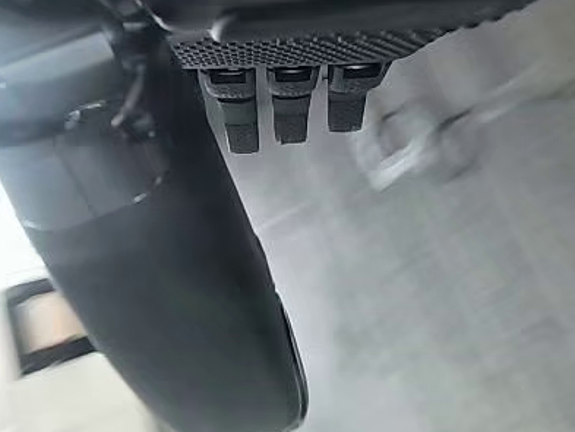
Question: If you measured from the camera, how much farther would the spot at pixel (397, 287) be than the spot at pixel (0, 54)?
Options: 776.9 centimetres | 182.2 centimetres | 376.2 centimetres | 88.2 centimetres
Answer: 88.2 centimetres

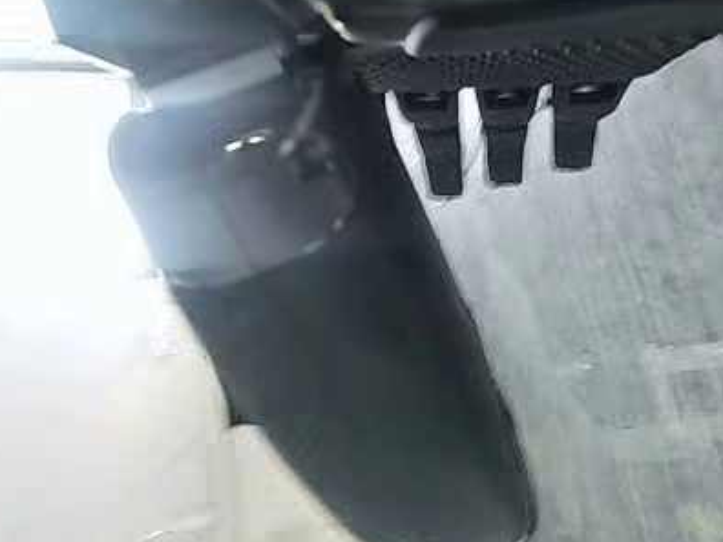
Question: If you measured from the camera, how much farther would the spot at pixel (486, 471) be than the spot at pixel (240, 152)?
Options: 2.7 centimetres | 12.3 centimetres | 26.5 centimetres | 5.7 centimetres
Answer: 2.7 centimetres

